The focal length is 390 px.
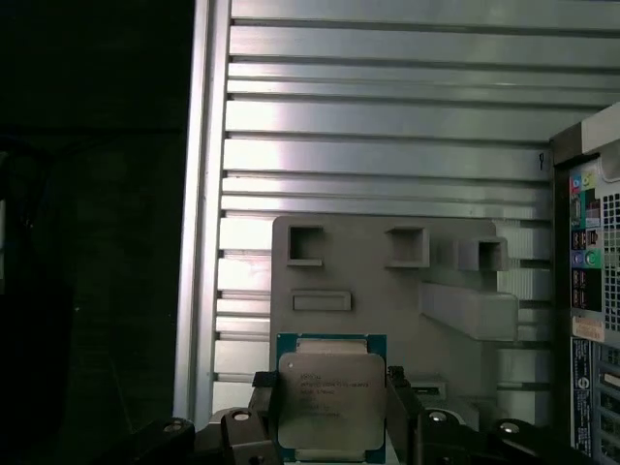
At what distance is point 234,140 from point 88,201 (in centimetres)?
106.4

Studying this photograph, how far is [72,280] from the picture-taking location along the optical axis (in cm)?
122.4

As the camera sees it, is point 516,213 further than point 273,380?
Yes

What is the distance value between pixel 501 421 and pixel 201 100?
37.5 cm

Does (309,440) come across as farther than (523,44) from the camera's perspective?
No

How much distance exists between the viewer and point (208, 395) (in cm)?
37.1

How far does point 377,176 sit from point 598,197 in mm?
191

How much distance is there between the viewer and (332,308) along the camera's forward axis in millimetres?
359

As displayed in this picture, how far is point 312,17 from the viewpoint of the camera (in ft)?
1.299

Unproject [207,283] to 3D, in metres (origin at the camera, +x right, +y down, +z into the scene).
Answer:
(-0.099, 0.046, 0.378)

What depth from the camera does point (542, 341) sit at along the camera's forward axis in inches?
14.66

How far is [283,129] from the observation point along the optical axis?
38.8 cm

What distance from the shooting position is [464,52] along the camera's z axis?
0.392 m

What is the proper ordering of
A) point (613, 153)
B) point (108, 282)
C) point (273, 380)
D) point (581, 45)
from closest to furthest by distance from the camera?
1. point (273, 380)
2. point (613, 153)
3. point (581, 45)
4. point (108, 282)

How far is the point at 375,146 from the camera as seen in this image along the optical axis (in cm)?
38.7

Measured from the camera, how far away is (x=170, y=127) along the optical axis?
1.242 metres

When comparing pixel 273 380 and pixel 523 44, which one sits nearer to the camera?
pixel 273 380

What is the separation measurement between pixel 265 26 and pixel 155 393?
3.764 ft

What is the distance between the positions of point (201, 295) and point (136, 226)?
96.6 centimetres

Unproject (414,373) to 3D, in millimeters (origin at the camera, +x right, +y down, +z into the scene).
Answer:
(101, 130, 364)

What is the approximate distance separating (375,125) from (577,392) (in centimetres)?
31.7

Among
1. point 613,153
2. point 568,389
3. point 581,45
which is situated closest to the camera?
point 613,153

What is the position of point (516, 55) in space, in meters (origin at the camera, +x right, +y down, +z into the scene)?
(0.215, -0.186, 0.392)
